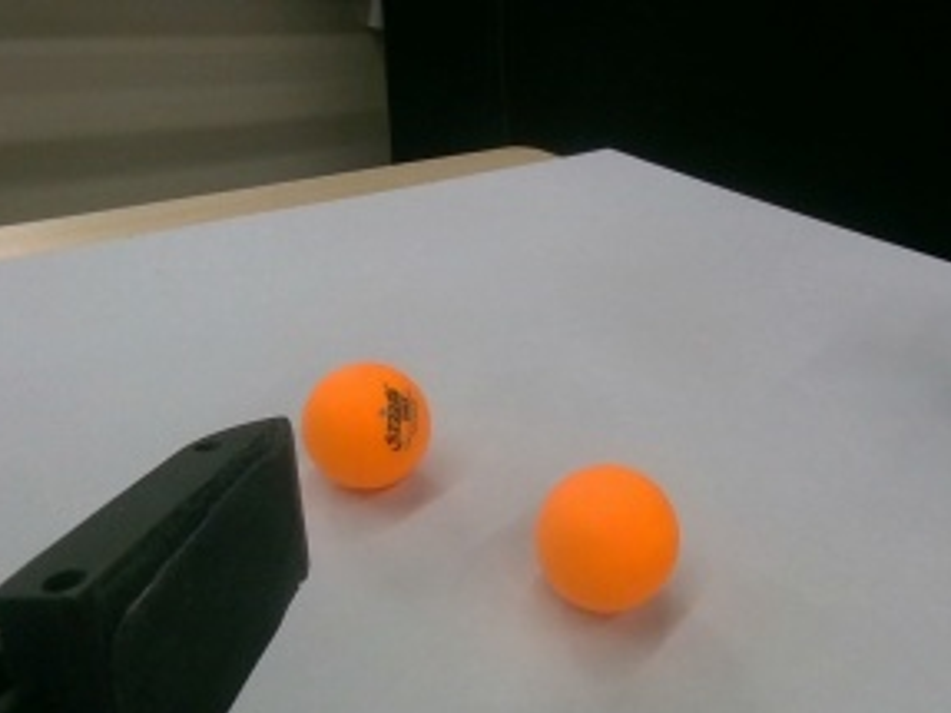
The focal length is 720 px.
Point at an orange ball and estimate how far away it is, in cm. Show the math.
Position in the image: (608, 525)
Endpoints: (608, 465), (608, 611)
Span in the image = 611 − 465 = 146 px
Physical span ≈ 3.8 cm
Distance from the camera = focal length × physical span ÷ span in the image = 720 × 3.8 ÷ 146 = 18.7 cm
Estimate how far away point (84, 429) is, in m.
0.24
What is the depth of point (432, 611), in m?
0.20
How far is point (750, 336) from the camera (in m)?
0.36
